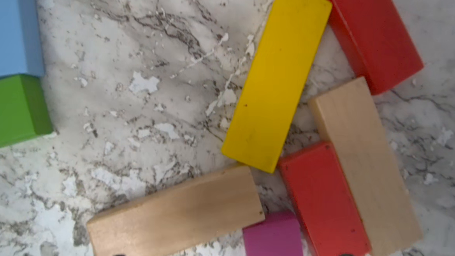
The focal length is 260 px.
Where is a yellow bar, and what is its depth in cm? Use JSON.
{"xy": [299, 13], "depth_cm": 13.8}
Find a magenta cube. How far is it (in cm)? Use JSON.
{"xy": [274, 236], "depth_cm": 13.9}
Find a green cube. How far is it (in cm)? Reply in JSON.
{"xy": [6, 106], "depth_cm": 13.1}
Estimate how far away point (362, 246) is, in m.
0.142
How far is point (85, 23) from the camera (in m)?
0.147
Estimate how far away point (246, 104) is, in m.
0.138
